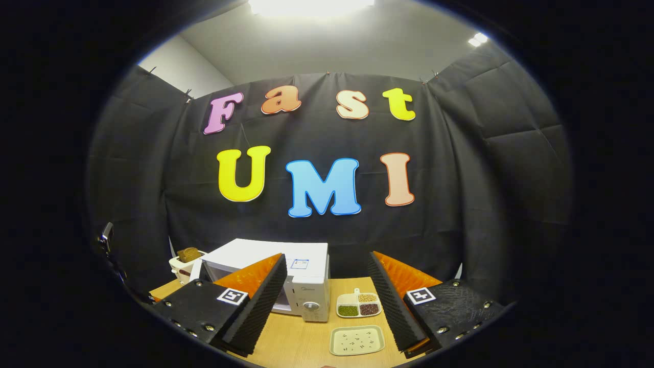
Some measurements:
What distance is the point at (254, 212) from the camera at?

Estimated at 73.5 cm.

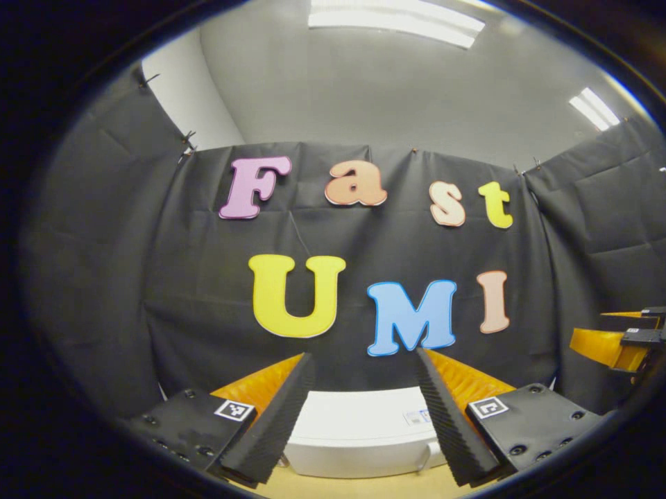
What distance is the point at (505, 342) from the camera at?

Estimated at 66.4 cm.

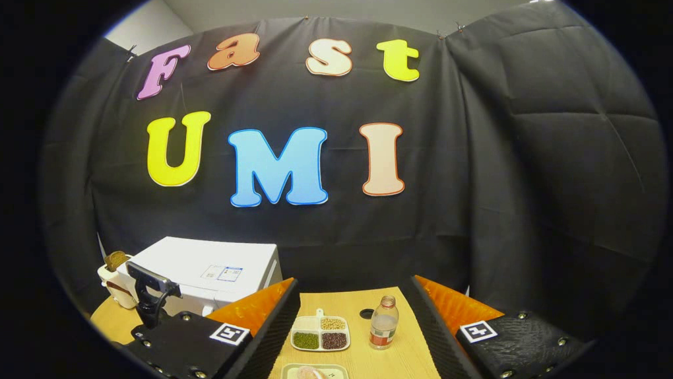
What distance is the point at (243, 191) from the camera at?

Estimated at 68.4 cm.

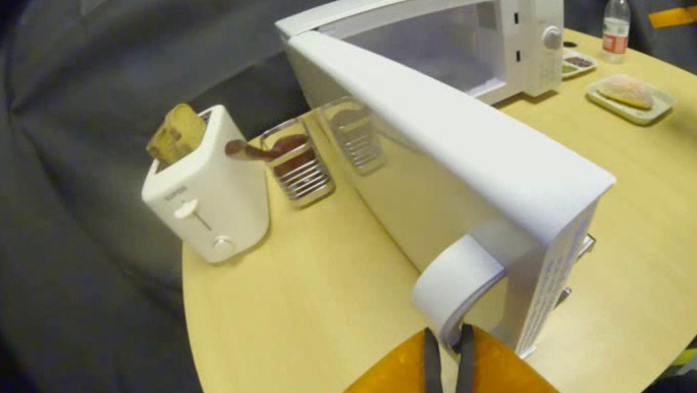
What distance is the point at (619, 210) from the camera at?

Estimated at 28.9 cm.

